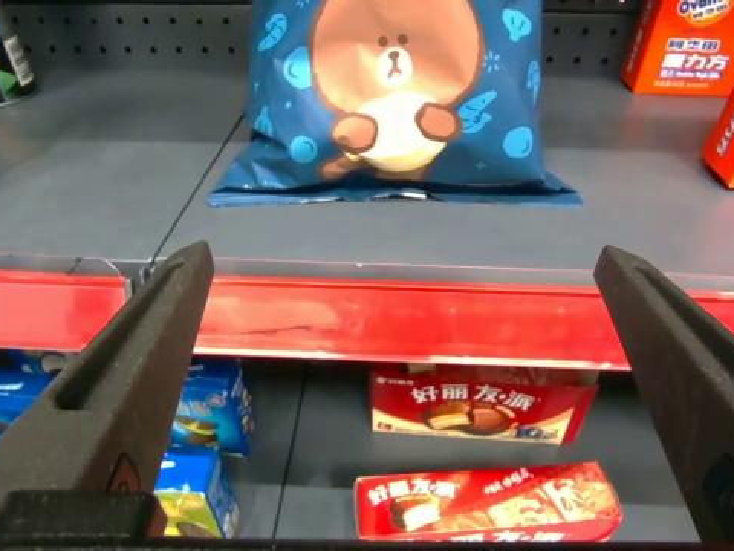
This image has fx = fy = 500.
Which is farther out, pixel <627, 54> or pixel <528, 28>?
Pixel <627, 54>
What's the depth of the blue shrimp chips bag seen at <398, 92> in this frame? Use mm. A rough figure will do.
~257 mm
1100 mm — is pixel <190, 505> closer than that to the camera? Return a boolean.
True
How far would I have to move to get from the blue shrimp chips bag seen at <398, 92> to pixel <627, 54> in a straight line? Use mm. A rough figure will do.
~313 mm
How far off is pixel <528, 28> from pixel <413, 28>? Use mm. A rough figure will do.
~70 mm
